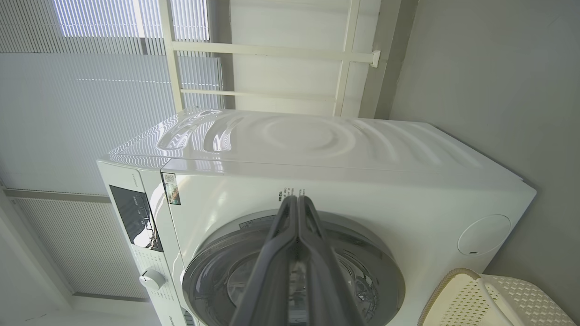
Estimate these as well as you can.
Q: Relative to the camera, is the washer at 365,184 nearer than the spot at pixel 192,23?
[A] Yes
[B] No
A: A
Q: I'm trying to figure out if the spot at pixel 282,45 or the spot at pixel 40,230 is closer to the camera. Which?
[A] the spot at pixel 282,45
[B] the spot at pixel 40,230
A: A
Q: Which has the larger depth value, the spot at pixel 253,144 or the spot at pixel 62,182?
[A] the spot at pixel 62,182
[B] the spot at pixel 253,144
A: A
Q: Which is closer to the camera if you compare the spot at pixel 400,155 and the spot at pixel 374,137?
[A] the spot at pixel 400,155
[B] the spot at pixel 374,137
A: A
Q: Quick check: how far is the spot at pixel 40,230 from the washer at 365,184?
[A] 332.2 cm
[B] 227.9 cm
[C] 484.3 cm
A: B
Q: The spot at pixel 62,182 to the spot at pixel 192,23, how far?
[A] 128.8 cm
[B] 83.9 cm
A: A
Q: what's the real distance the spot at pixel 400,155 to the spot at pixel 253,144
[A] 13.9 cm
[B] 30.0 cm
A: B
